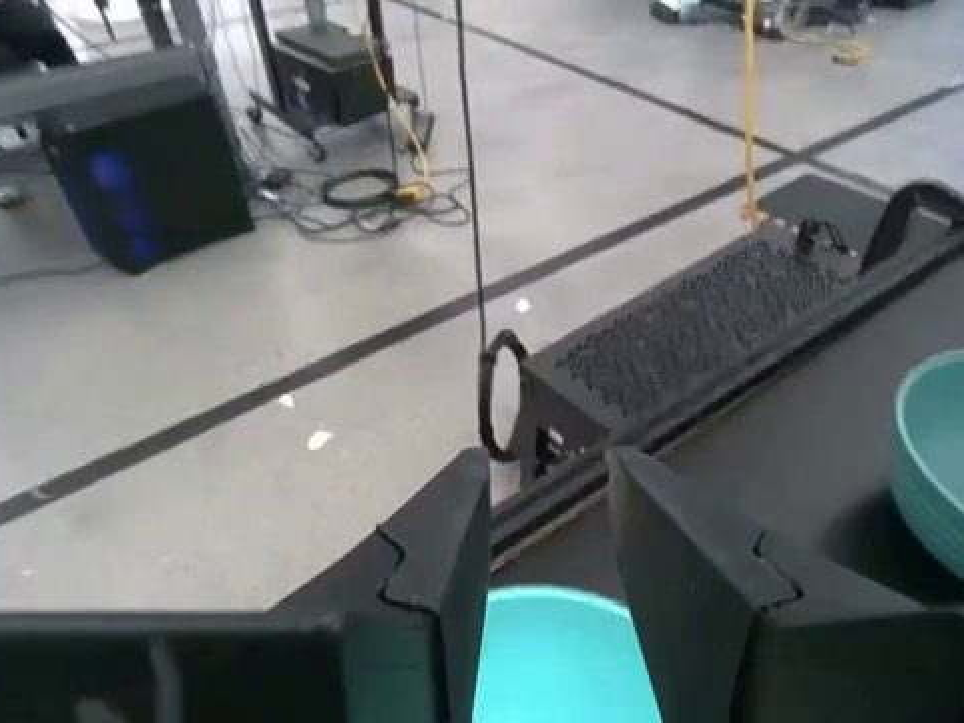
Along the gripper's forward direction, how far do the fingertips have left to the turquoise bowl at pixel (561, 663)?
119 mm
Work out how much the end effector should move sideways and vertically to point at the turquoise bowl at pixel (561, 663).
right 18 mm / down 156 mm
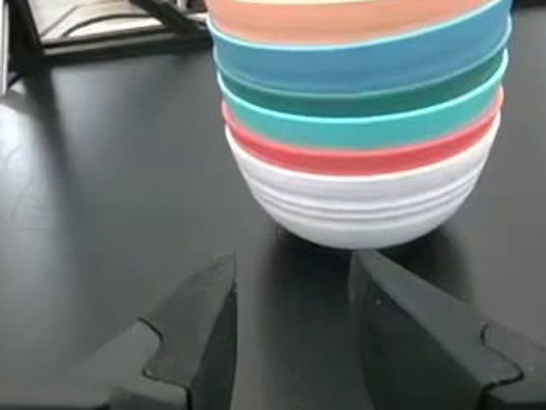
Along the gripper's forward direction, how far do the fingertips have left to the pale orange bowl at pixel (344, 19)?
133 mm
Work out how much the end effector should move sideways and vertically to point at the pale orange bowl.
right 32 mm / up 40 mm
